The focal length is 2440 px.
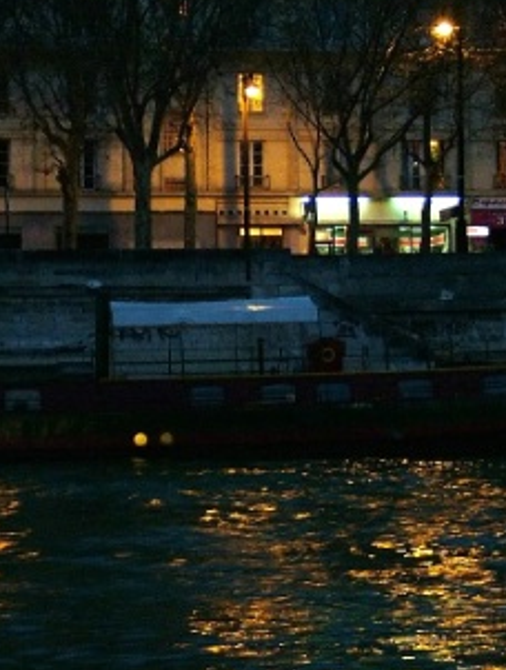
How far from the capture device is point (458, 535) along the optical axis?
26101 millimetres

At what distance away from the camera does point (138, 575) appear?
23.2m

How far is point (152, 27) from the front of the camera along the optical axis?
53.9 meters

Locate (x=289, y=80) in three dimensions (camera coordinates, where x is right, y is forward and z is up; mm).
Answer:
(921, 60984, 6373)

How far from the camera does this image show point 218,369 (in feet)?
146

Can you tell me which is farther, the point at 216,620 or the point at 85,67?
the point at 85,67

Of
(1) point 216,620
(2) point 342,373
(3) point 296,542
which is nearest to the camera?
(1) point 216,620

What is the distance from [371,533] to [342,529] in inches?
20.2

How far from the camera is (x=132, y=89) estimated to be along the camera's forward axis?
52.7 m

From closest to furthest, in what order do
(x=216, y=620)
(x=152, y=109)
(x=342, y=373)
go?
(x=216, y=620)
(x=342, y=373)
(x=152, y=109)

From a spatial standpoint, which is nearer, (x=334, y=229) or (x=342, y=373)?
(x=342, y=373)

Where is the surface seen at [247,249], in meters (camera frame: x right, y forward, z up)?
(-0.11, 50.35, 1.76)

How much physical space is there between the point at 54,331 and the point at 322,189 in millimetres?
17031

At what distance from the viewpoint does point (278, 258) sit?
4999 centimetres

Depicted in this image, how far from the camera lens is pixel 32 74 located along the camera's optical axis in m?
61.5

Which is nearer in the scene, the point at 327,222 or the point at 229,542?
the point at 229,542

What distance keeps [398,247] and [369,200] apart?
163cm

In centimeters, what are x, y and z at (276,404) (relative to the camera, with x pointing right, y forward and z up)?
(35, 3651, -104)

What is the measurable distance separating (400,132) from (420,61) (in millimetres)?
1809

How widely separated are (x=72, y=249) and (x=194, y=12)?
19.6 feet

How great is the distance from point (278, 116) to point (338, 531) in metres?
39.1

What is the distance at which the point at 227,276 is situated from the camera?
1967 inches

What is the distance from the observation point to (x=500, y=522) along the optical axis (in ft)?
89.7
